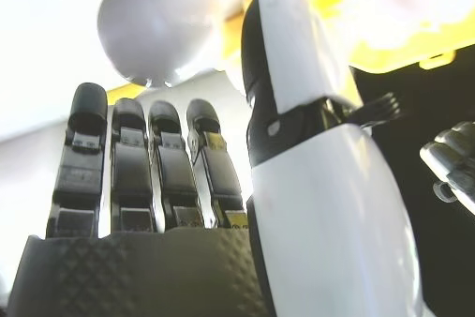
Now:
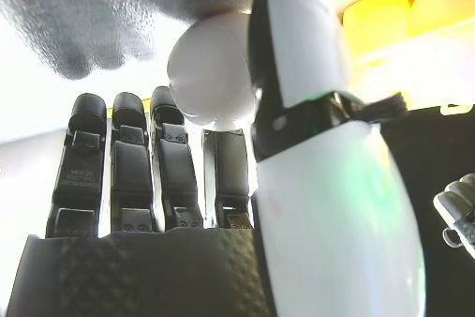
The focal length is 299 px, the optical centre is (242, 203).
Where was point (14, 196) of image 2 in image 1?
[18, 190]
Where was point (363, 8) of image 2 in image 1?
out of view
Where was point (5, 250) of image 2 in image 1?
[15, 242]
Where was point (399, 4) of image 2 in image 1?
out of view
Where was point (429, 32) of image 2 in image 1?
out of view
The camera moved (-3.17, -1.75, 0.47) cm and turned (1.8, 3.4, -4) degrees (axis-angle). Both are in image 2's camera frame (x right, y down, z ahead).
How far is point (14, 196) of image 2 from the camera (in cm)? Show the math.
Match in image 1: (18, 190)
Lens distortion: too large to triangulate
Depth: about 34.6 cm
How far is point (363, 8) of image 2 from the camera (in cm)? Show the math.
Match in image 1: out of view, so can't triangulate
Depth: about 13.6 cm
